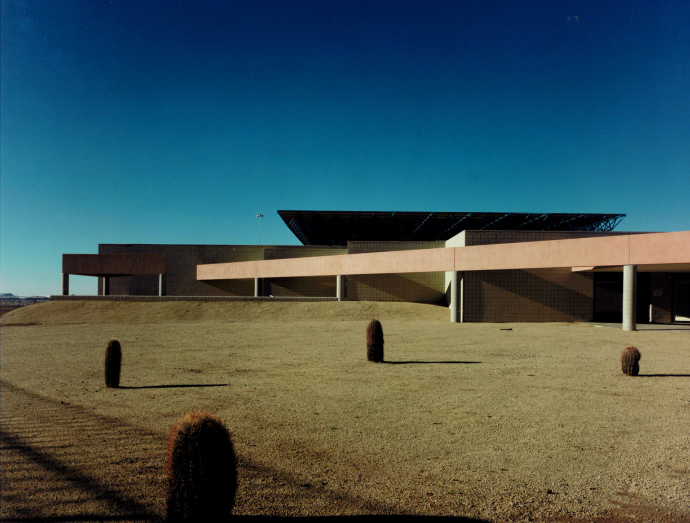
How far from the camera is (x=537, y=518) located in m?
4.07

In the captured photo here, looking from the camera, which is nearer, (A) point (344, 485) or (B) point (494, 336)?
(A) point (344, 485)

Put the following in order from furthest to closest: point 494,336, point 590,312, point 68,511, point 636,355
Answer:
point 590,312 → point 494,336 → point 636,355 → point 68,511

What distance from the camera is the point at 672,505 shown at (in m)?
4.30

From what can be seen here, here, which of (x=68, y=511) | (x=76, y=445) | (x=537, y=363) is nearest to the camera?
(x=68, y=511)

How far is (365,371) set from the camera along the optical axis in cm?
1120

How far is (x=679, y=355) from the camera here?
14.2m

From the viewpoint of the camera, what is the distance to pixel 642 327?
2408 cm

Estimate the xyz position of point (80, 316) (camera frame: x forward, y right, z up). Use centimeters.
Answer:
(3167, -2063, -430)

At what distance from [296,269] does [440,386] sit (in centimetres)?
3096

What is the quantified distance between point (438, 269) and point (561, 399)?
2144cm

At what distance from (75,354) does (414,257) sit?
75.3 ft

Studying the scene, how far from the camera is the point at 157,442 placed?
592 centimetres

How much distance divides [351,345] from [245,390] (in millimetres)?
8002

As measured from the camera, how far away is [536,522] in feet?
13.1

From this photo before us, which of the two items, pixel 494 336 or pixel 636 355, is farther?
pixel 494 336

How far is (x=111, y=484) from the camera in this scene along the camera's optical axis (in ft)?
15.4

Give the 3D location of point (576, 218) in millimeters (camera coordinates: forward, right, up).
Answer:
(45844, 26060, 4863)

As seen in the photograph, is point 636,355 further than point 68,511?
Yes

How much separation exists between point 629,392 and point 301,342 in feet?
39.1

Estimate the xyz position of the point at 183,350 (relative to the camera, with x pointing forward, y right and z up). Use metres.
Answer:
(15.16, -6.01, -3.33)

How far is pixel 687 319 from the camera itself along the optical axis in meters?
34.1

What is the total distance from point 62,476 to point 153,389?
14.6 feet
